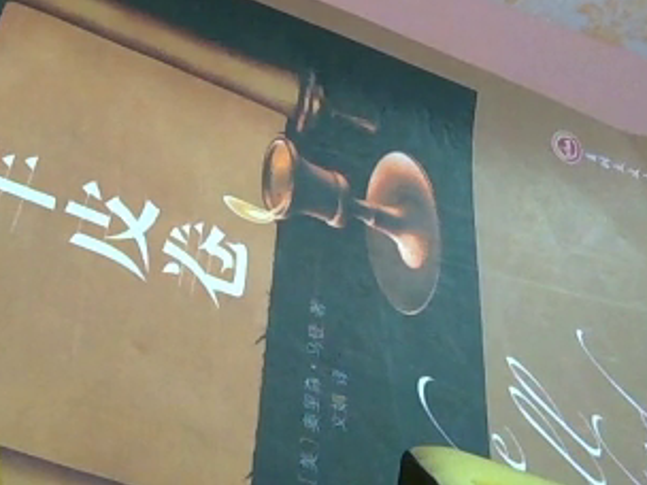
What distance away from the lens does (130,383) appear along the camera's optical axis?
135mm

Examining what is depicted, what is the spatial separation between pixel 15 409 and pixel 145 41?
0.091m

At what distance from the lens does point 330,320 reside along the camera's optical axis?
0.162m

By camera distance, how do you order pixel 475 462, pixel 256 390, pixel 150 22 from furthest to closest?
pixel 150 22 → pixel 256 390 → pixel 475 462

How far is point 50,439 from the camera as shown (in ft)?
0.401

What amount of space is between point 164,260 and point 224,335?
0.057ft

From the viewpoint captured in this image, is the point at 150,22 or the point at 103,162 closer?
the point at 103,162

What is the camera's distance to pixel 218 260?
15.7 cm

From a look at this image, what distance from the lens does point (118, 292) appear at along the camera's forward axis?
0.468ft

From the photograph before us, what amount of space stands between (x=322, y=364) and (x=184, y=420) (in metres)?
0.030

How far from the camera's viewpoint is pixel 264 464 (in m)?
0.139

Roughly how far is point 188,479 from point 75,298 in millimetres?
35

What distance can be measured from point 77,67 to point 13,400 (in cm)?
7.5

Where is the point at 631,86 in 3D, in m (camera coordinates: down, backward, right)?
(-0.055, -0.306, 0.105)

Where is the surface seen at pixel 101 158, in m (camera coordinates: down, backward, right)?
(-0.016, -0.157, -0.043)

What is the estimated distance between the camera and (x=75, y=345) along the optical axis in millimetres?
133

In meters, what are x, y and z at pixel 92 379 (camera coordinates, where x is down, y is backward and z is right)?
(0.022, -0.131, -0.037)

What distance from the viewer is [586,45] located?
0.307 m

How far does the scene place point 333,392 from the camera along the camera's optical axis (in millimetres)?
153

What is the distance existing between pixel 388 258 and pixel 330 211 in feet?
0.050

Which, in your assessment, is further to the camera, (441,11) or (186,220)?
(441,11)

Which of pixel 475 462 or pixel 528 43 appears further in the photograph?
pixel 528 43

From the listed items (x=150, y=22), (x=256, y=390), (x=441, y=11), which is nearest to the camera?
(x=256, y=390)
